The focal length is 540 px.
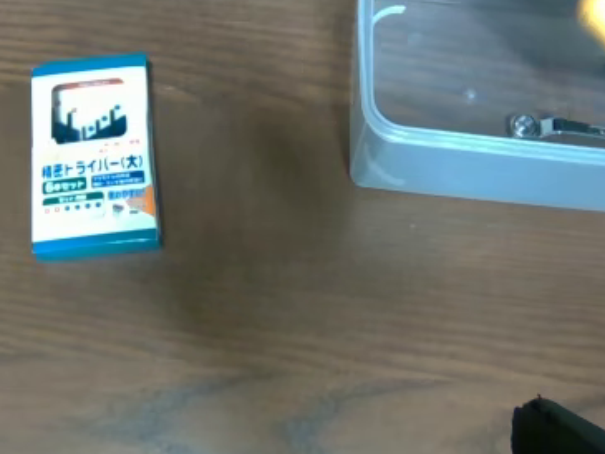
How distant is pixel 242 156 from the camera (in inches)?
14.42

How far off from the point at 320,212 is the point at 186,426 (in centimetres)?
15.7

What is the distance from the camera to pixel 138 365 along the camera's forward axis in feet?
1.032

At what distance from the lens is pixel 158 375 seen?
0.314 metres

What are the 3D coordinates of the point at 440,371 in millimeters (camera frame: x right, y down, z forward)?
(83, 88, 334)

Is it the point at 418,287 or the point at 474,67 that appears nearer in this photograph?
the point at 418,287

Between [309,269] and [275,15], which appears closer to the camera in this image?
[309,269]

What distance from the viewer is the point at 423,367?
1.096ft

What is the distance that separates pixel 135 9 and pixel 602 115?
0.351 metres

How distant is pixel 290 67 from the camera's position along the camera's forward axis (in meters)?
0.393

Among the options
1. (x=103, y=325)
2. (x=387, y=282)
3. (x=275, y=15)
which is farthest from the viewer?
(x=275, y=15)

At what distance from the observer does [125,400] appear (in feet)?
1.009

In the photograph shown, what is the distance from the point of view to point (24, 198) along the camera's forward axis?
13.36 inches

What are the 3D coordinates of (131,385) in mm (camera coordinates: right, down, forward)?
(-102, 94, 311)

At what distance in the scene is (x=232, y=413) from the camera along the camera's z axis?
1.025 ft

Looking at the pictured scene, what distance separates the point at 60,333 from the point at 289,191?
171mm

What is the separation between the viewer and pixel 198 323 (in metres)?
0.327

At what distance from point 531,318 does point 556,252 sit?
0.050m

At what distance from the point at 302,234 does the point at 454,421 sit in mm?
145

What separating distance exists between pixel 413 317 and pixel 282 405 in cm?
9.8

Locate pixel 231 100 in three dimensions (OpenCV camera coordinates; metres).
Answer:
(-0.051, -0.090, 0.379)

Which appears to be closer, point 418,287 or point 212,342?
point 212,342

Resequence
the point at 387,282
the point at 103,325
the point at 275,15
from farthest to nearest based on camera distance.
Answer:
the point at 275,15, the point at 387,282, the point at 103,325
